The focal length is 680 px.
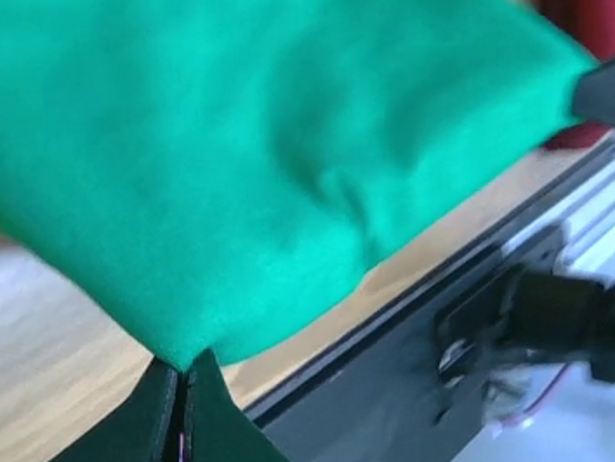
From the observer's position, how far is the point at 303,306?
19.2 centimetres

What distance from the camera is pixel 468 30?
0.877 ft

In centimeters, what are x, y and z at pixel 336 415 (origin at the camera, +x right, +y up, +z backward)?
(1.6, -10.4, -38.1)

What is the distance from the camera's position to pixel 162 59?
228 millimetres

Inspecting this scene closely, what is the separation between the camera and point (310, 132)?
0.231 meters

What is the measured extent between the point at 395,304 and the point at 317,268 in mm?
234

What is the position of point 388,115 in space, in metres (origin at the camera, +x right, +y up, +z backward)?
(0.027, 0.039, -0.239)

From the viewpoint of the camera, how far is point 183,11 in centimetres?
24.5

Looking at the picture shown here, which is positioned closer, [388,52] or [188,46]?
[188,46]

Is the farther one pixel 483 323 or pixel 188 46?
pixel 483 323

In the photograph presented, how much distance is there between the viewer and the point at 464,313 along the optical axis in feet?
1.548

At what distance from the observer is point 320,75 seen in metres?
0.252

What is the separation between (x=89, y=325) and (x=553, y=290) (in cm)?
34.3

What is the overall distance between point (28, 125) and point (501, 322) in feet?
1.285

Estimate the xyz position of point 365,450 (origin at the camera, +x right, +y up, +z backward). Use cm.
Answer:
(3.4, -13.1, -40.6)

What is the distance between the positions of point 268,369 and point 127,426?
0.246 metres

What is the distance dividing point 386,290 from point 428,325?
0.055m

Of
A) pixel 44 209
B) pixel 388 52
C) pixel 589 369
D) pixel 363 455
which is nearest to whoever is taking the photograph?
pixel 44 209

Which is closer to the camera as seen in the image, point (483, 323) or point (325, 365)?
point (325, 365)

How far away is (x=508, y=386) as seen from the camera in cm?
53.3

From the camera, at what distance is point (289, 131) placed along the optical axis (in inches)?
9.13

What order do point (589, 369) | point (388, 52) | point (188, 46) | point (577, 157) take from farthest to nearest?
point (577, 157) > point (589, 369) > point (388, 52) > point (188, 46)

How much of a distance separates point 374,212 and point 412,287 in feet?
0.743
